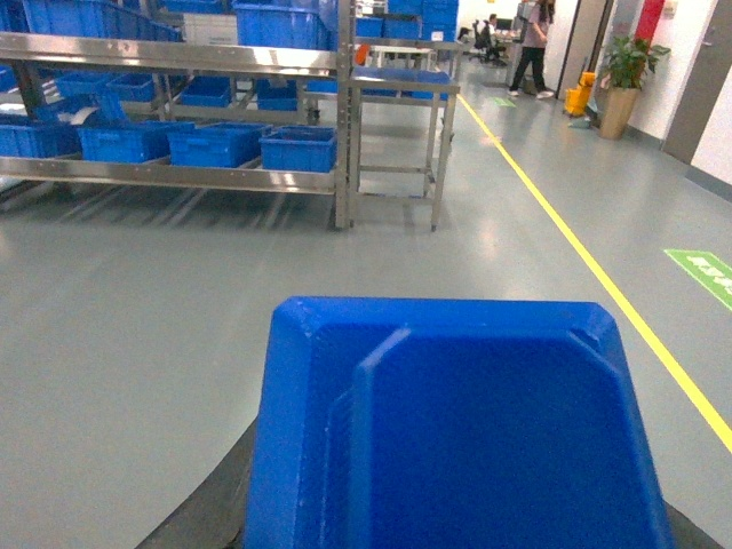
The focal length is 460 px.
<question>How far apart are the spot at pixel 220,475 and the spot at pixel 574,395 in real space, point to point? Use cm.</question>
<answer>5.2</answer>
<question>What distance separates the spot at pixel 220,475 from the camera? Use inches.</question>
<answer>2.7</answer>
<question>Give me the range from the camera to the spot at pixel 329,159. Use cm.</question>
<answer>227.9</answer>
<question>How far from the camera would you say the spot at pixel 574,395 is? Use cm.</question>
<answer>6.2</answer>
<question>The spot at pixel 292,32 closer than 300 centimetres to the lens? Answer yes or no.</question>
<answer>Yes</answer>
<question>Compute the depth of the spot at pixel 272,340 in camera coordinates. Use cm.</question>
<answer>7.0</answer>
